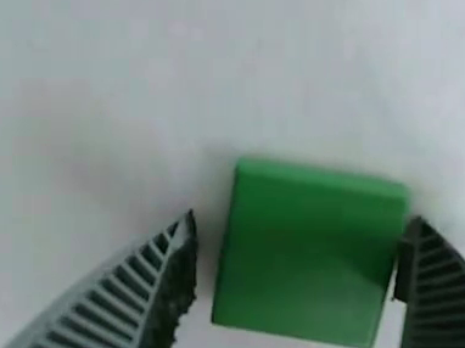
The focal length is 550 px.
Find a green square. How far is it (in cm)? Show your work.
Location: (308, 251)
Opposite edges: (226, 239), (393, 266)
Apparent size = √((393 - 226)² + (266 - 239)²) = 169 px
Physical size ≈ 3.8 cm
Depth = focal length × physical size / apparent size = 550 × 3.8 / 169 = 12.4 cm
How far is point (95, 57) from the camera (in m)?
0.12
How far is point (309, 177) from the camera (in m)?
0.12
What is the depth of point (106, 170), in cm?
13.0
